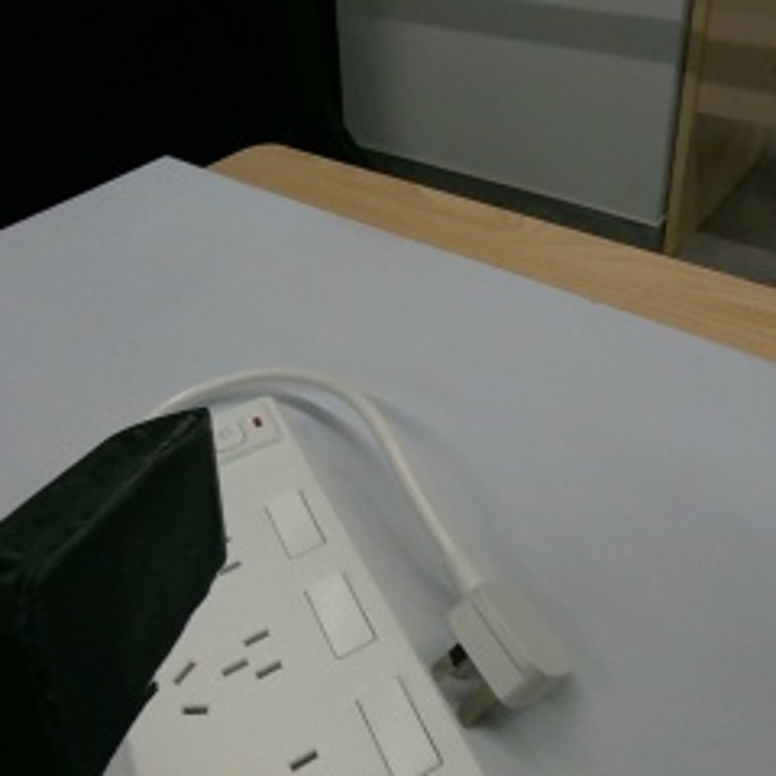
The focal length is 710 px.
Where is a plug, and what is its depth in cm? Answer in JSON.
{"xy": [509, 651], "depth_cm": 20.7}
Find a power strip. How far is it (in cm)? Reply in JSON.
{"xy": [295, 693], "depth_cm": 20.9}
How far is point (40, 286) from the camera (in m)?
0.440
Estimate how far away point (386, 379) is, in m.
0.353
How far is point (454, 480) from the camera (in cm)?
30.3
